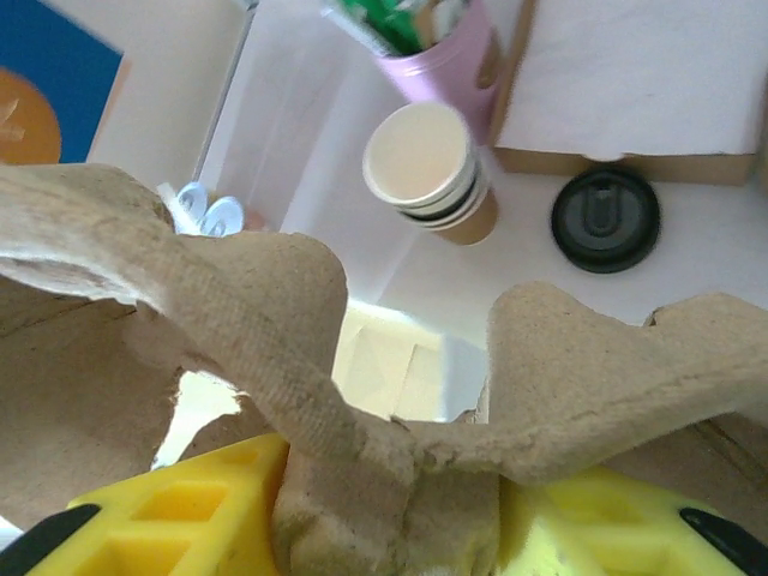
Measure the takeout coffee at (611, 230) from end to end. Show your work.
Actual span ≈ 8.9 cm
Opposite edges: (583, 173), (630, 267)
Span in the image = √((630 - 583)² + (267 - 173)²) = 105 px
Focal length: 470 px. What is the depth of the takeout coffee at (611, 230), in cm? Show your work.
Distance from the camera = focal length · actual span / span in the image = 470 · 8.9 / 105 = 39.8 cm
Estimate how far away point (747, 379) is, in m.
0.07
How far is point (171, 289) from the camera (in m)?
0.06
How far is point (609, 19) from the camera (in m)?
0.45
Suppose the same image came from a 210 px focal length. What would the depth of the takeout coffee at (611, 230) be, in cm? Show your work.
Distance from the camera = focal length · actual span / span in the image = 210 · 8.9 / 105 = 17.8 cm
